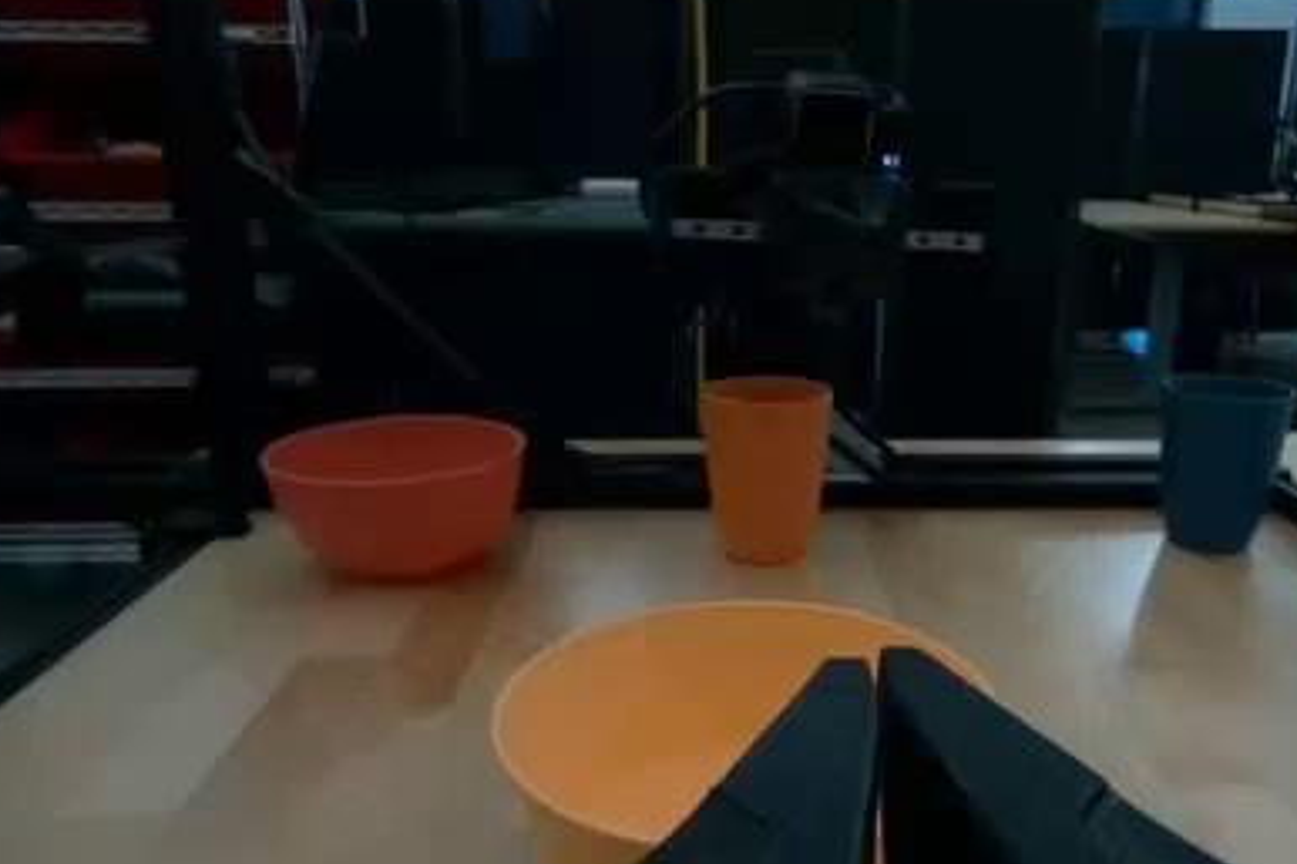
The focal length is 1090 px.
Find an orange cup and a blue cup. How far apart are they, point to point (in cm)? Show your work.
Orange cup: at (764, 415), depth ≈ 62.5 cm
Blue cup: at (1228, 415), depth ≈ 66.8 cm
Gap in the image plane ≈ 28.6 cm
Depth gap = 66.8 − 62.5 = 4.3 cm
Distance = √(gap in the image plane² + depth gap²) = √(28.6² + 4.3²) = 28.9 cm
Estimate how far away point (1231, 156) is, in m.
3.725
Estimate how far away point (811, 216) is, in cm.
53.6
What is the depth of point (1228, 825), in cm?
41.6
